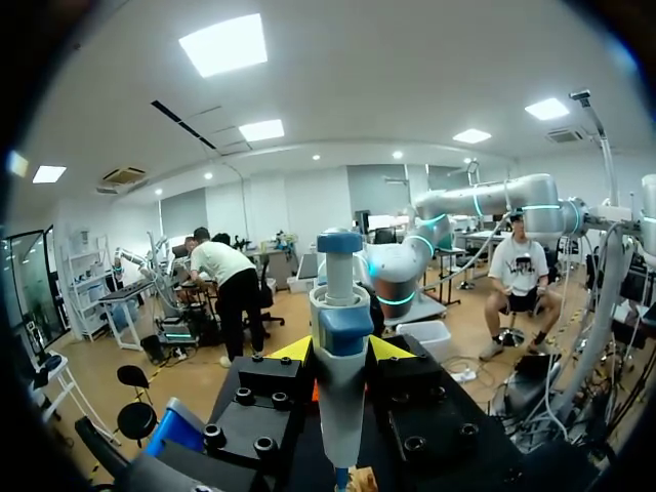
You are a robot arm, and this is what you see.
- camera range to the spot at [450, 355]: 158.0 cm
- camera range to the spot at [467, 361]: 143.2 cm
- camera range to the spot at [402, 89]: 186.7 cm
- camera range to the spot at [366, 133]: 335.2 cm
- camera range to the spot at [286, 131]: 286.2 cm
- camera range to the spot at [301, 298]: 346.4 cm
